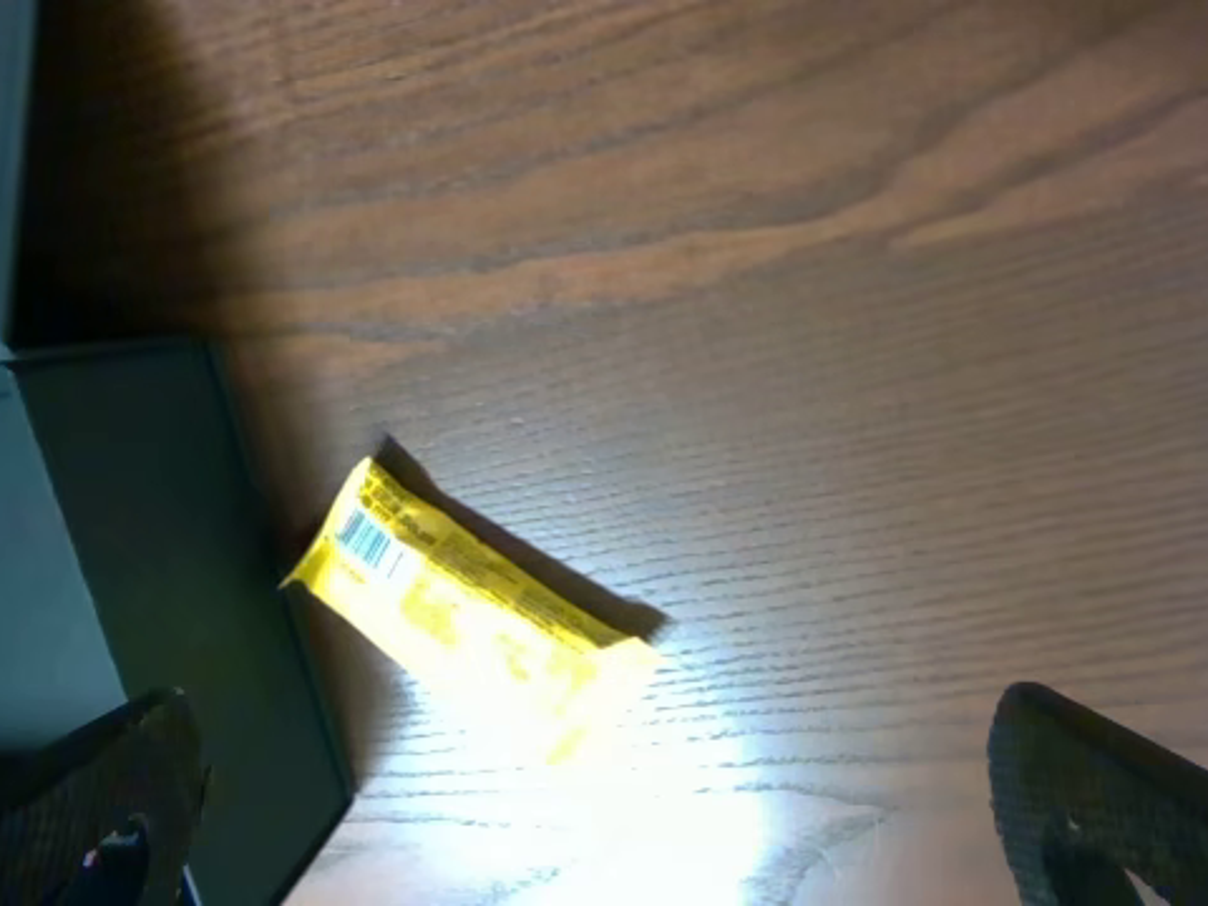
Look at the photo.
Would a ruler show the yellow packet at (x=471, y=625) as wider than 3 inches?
nope
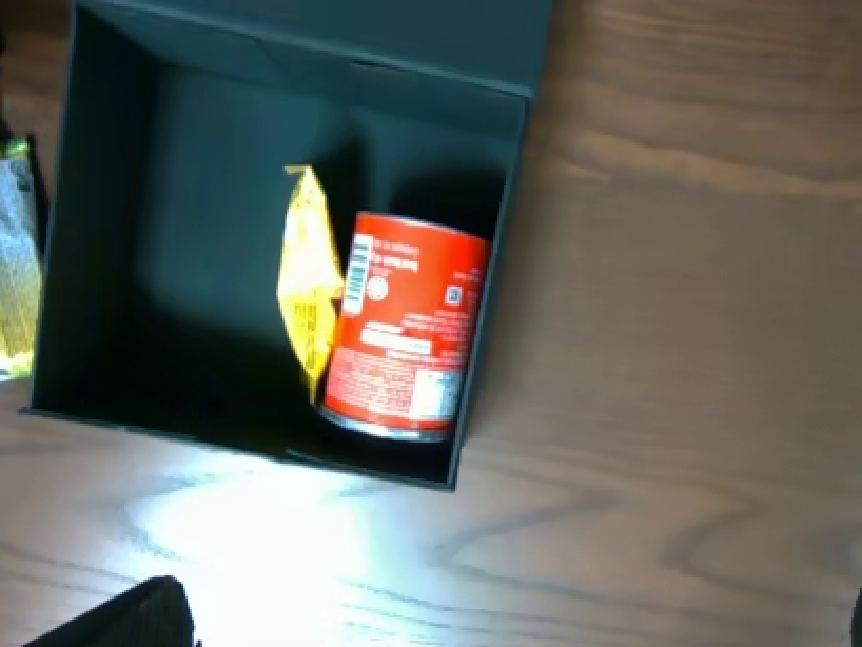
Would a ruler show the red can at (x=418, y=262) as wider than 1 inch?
yep
